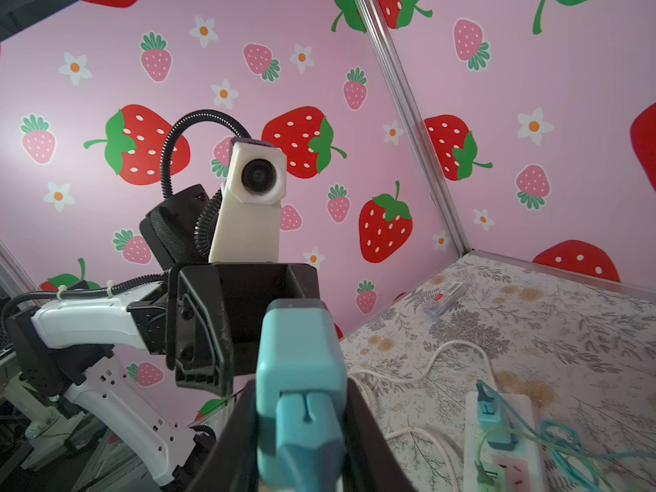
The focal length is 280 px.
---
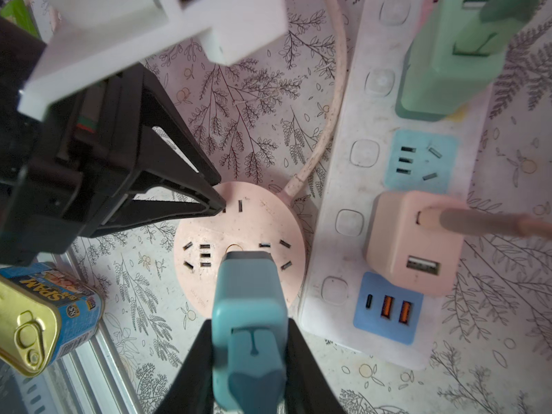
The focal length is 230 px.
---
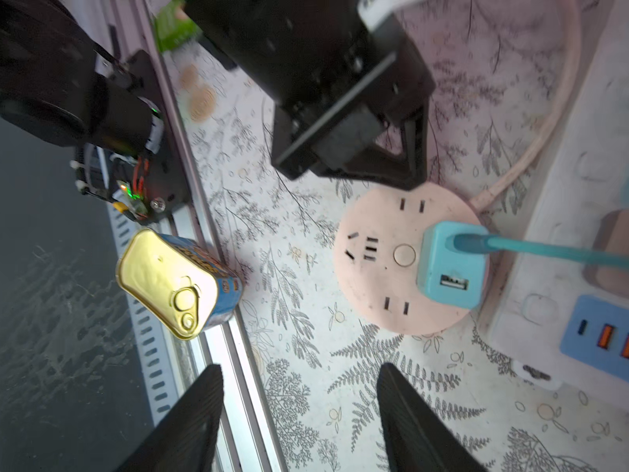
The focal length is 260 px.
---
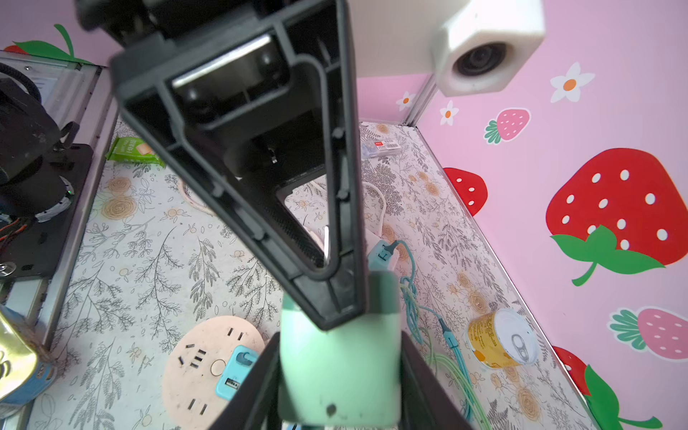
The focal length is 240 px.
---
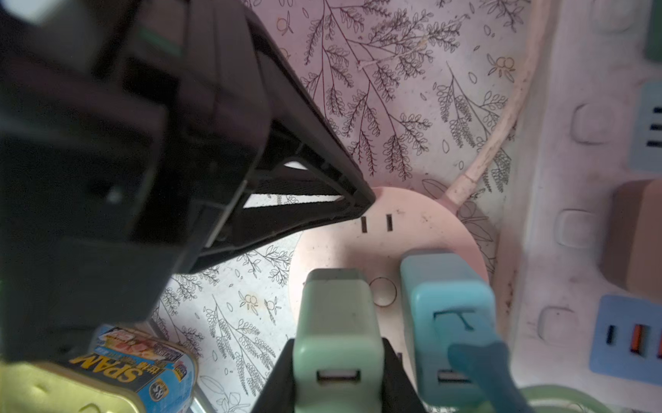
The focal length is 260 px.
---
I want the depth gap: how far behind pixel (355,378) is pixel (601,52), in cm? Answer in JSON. {"answer_cm": 3.0}
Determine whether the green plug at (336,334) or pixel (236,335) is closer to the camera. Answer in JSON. {"answer": "green plug at (336,334)"}
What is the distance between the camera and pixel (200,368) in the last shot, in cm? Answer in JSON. {"answer_cm": 19.0}
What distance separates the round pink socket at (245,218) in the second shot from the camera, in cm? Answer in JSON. {"answer_cm": 16.5}
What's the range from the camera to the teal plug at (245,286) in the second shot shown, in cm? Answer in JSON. {"answer_cm": 8.3}
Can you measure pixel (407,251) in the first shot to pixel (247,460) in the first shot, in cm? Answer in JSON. {"answer_cm": 82.7}
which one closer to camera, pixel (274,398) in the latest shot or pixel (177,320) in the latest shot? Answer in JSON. {"answer": "pixel (274,398) in the latest shot"}
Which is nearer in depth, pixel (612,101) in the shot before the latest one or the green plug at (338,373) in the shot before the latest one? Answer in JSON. {"answer": "green plug at (338,373) in the shot before the latest one"}
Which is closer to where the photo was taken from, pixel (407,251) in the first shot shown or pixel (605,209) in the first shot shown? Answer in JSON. {"answer": "pixel (605,209) in the first shot shown"}
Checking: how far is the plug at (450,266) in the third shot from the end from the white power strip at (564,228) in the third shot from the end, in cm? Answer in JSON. {"answer_cm": 8.2}
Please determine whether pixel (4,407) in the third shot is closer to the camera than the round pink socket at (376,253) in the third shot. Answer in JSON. {"answer": false}
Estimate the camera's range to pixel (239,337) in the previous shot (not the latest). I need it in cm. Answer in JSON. {"answer_cm": 28.1}
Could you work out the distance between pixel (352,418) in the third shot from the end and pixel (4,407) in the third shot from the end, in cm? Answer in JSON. {"answer_cm": 47.4}
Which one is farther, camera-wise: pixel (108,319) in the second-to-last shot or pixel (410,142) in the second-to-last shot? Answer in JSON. {"answer": "pixel (410,142) in the second-to-last shot"}
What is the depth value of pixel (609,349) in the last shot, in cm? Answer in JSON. {"answer_cm": 10.9}
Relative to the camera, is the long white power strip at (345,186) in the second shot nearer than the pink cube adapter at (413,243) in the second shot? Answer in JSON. {"answer": false}
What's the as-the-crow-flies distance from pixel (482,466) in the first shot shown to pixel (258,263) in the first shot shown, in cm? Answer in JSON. {"answer_cm": 29.6}
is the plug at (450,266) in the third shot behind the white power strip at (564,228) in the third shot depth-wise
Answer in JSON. {"answer": false}
